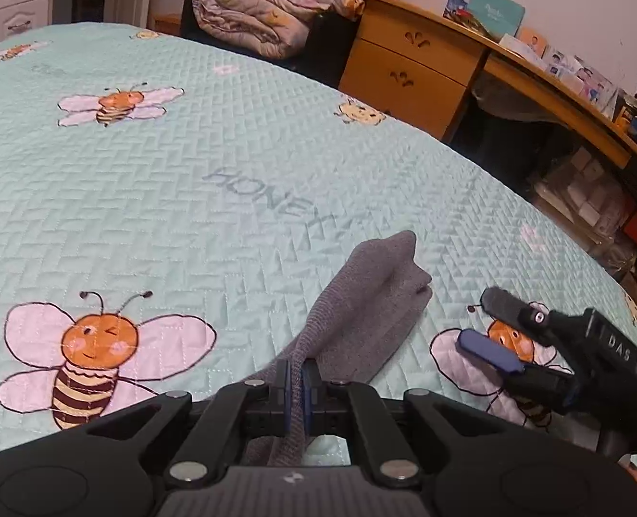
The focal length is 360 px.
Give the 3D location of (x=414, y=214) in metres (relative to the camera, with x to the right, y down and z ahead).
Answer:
(0.106, -0.049, 0.385)

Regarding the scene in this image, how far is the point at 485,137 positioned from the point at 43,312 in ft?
4.369

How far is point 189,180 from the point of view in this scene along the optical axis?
0.328m

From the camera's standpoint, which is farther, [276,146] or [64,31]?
[64,31]

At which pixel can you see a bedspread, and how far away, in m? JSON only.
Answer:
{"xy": [154, 204], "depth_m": 0.291}

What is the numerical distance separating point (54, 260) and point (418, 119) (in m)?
1.144

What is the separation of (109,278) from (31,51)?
79.7 cm

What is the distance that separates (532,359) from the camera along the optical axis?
11.06 inches

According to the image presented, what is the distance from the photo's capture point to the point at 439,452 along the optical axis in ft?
0.215

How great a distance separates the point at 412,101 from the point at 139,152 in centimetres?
99.6

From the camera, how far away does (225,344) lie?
0.219 m

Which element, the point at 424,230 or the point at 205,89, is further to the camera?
the point at 205,89

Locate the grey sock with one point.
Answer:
(375,304)

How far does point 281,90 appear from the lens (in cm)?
54.7

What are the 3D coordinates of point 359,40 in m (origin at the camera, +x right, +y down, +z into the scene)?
(0.153, -0.750, 1.064)

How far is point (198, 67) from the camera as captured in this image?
1.816 feet

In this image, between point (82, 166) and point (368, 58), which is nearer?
point (82, 166)

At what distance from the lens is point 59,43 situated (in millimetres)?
579

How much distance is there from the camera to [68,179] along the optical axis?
28.4cm
